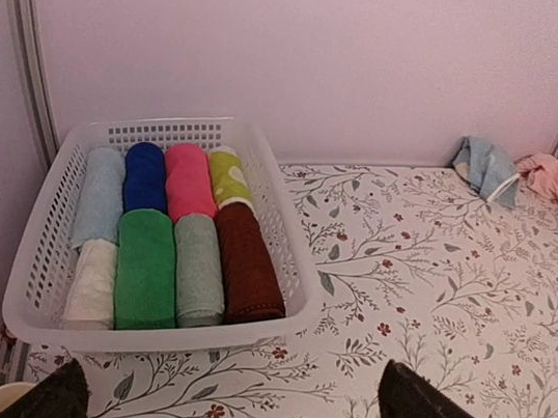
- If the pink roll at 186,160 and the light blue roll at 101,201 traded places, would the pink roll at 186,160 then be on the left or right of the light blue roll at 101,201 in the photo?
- Left
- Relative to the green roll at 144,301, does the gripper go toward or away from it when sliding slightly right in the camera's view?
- Away from
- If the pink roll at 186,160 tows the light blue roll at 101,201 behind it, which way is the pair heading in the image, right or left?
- Right
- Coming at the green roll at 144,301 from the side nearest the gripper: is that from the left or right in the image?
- Right
